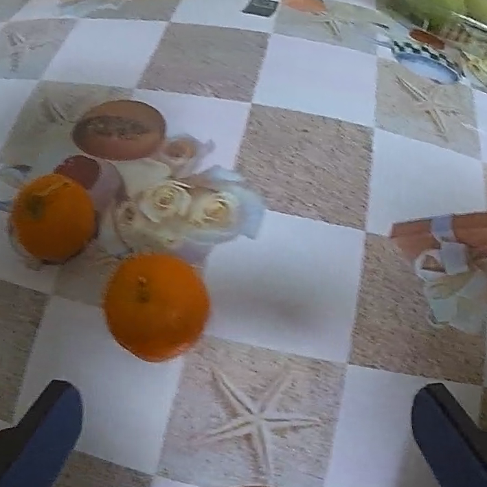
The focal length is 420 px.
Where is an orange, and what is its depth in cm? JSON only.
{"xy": [157, 299], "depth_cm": 14.3}
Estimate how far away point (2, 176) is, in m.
0.198
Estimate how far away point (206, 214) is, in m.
0.191
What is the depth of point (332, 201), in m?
0.194
